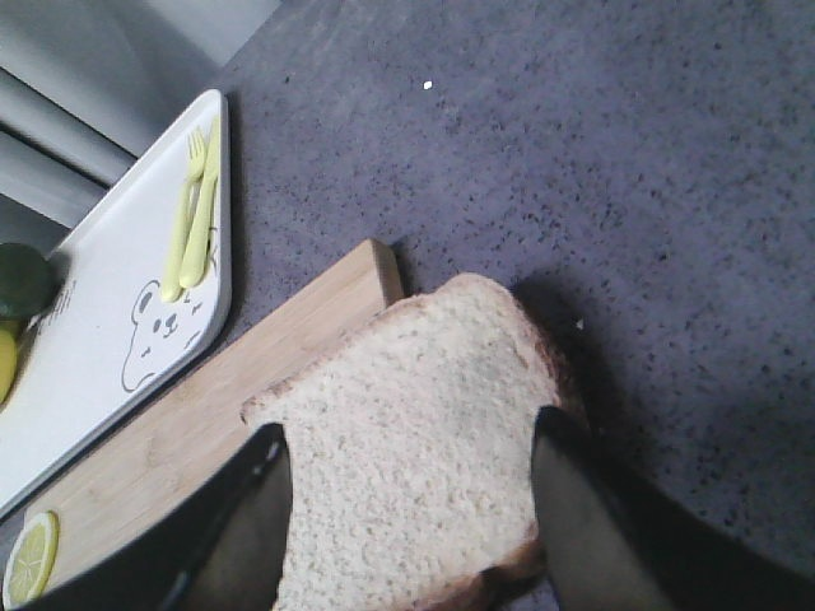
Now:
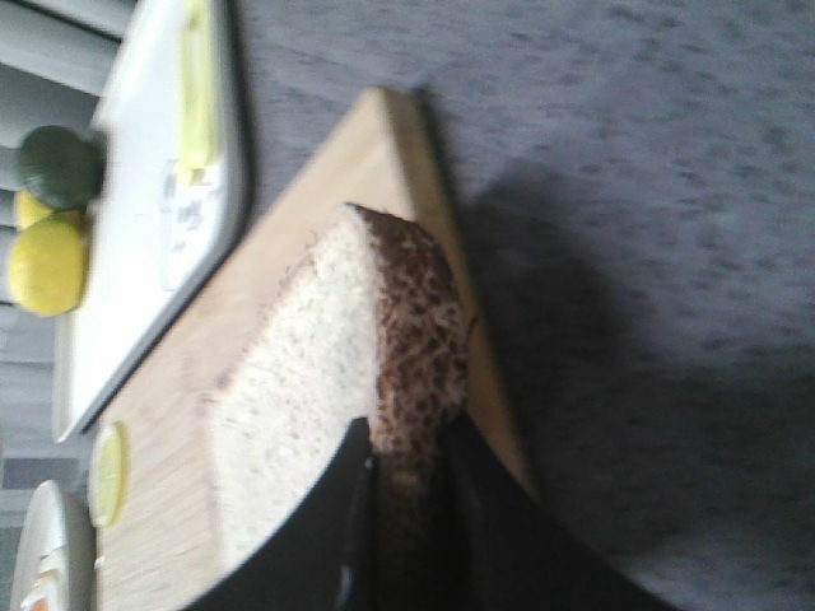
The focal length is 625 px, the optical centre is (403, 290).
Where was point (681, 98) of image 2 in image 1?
[564, 263]
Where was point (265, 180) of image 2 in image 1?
[253, 300]
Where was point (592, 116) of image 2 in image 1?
[513, 269]
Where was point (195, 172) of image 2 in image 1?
[180, 290]
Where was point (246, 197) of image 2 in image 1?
[229, 313]
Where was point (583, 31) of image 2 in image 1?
[510, 222]
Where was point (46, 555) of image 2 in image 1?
out of view
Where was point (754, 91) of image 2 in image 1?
[602, 262]
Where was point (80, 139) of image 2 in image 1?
[43, 257]
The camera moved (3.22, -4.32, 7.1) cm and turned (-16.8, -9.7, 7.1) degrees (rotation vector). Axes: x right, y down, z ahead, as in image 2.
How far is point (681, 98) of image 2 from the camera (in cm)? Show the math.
In image 1: (564, 263)
Lens distortion: small
With the camera's turn undone = (564, 263) rotated by (16.8, 9.7, -7.1) degrees = (681, 33)
Parallax in y = 33 - 98 = -65 px
Pixels from centre = 33 - 290 = -257 px
Depth = (focal length * move down - pixels from centre * move ahead) / parallax = (625 * (-4.32) - (-257) * 7.1) / (-65) = (-2700 - (-1824.7)) / (-65) = -875.3 / (-65) = 13.5 cm
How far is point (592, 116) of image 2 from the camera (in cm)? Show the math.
In image 1: (513, 269)
Lens distortion: small
With the camera's turn undone = (513, 269) rotated by (16.8, 9.7, -7.1) degrees = (621, 50)
Parallax in y = 50 - 116 = -66 px
Pixels from centre = 50 - 290 = -240 px
Depth = (focal length * move down - pixels from centre * move ahead) / parallax = (625 * (-4.32) - (-240) * 7.1) / (-66) = (-2700 - (-1704)) / (-66) = -996 / (-66) = 15.1 cm
